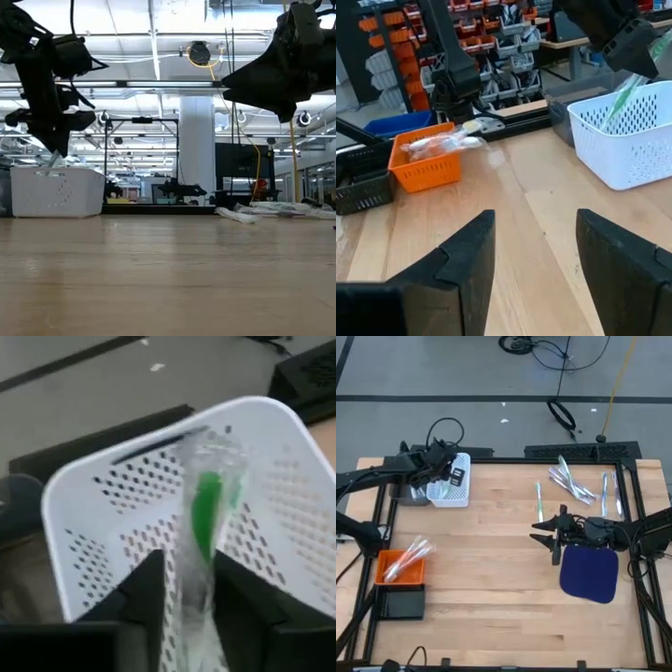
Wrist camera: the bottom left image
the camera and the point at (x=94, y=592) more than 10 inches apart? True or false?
false
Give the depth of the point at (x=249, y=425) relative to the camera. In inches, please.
roughly 7.1 inches
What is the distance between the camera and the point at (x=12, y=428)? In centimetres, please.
roughly 136.0 centimetres
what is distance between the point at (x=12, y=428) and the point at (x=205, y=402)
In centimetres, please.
roughly 88.2 centimetres
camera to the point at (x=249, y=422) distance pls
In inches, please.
roughly 7.0 inches
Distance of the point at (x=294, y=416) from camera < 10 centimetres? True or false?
false
